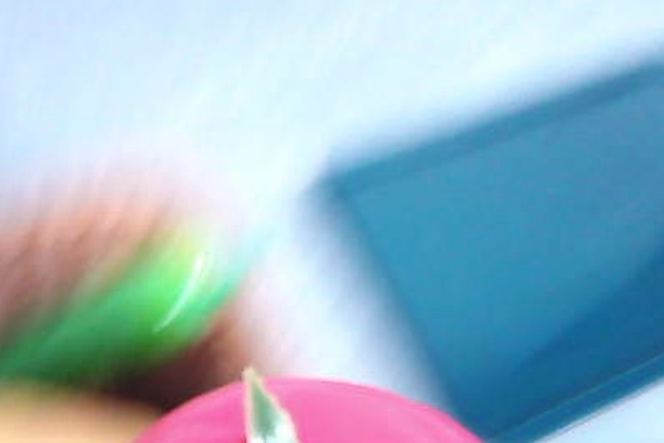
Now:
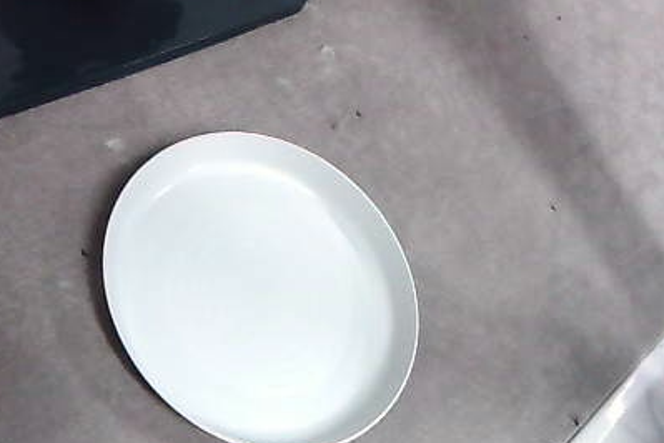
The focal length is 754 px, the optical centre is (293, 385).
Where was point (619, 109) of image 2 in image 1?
out of view
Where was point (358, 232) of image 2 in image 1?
out of view
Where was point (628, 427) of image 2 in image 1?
out of view
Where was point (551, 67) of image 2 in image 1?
out of view
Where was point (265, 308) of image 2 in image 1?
out of view
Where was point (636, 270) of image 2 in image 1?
out of view
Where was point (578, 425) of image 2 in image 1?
out of view
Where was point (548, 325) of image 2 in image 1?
out of view
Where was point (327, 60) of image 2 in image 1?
out of view
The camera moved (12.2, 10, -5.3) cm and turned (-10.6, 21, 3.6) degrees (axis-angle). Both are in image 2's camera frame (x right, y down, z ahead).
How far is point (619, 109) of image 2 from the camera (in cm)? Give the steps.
Match in image 1: out of view, so can't triangulate
Depth by eye ≈ 62.6 cm
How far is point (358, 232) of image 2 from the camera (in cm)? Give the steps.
Match in image 1: out of view, so can't triangulate
Depth by eye ≈ 45.7 cm
